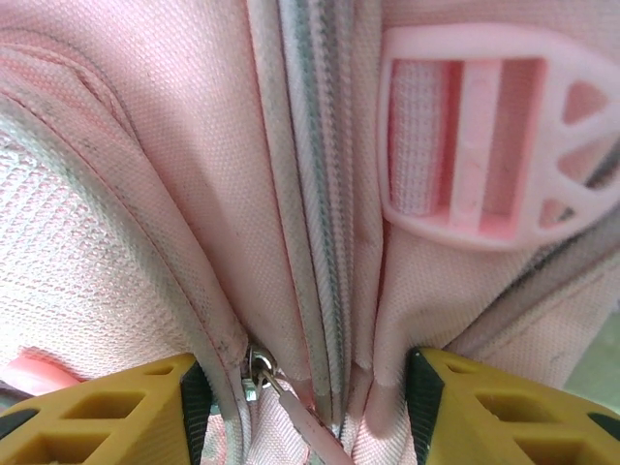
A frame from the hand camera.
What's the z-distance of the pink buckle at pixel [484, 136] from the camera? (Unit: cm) roughly 6.3cm
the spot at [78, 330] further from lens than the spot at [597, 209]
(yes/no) yes
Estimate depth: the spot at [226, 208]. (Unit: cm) roughly 7.4cm
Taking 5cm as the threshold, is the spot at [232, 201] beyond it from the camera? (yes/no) yes
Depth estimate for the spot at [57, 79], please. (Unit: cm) roughly 6.6cm
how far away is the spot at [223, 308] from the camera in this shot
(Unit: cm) roughly 8.4cm
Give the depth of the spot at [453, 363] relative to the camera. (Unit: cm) roughly 8.3cm
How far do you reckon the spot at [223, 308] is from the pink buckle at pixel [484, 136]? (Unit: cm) roughly 6.2cm
